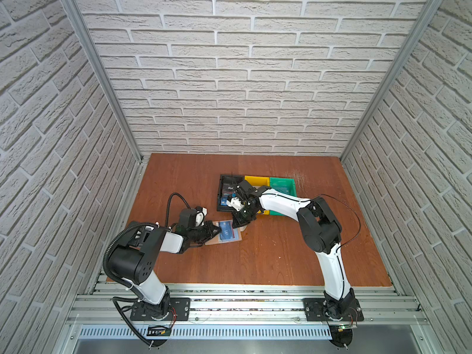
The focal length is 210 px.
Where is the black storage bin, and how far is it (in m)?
(227, 183), 1.096 m
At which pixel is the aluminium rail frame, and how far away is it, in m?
(229, 305), 0.789 m
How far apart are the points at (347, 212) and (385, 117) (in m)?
0.464
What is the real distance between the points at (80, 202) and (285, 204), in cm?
72.5
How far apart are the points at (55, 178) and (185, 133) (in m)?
0.628
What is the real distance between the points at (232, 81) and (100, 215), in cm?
81.4
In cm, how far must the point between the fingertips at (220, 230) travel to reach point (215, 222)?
4.6
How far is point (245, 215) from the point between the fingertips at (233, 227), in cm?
13.3
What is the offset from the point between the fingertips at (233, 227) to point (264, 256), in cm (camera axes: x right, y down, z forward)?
13.0, 10.1, -7.5
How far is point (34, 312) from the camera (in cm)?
60.2
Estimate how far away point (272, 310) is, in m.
0.771
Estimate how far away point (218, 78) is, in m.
0.929
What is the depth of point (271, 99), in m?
1.013
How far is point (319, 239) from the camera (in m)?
0.556
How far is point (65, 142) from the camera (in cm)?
70.4
